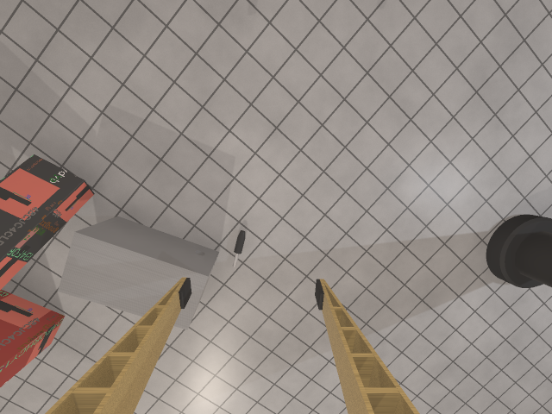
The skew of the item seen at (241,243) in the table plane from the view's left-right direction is 75°.
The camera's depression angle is 79°.
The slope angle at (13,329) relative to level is 90°.
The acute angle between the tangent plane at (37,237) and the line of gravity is 0°.
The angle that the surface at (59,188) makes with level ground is 37°.
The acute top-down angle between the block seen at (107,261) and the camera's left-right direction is 22°.
